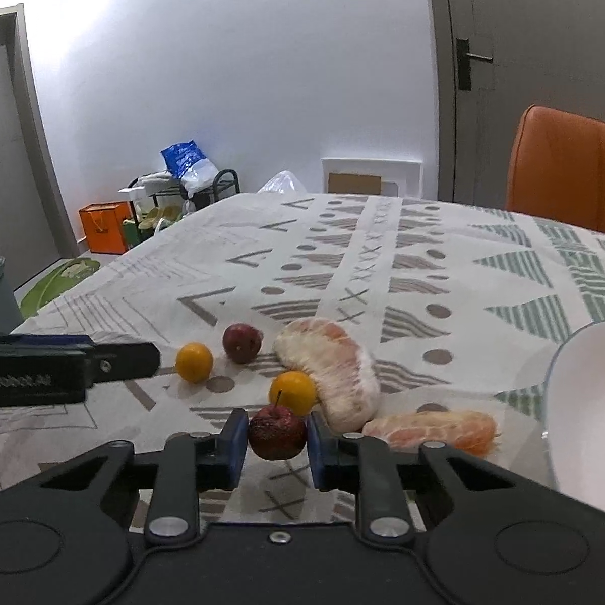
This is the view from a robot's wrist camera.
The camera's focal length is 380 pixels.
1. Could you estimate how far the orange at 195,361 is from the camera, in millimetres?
222 millimetres
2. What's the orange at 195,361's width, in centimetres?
2 centimetres
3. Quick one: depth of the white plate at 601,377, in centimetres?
15 centimetres
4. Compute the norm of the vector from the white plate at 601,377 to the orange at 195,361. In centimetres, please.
24 centimetres
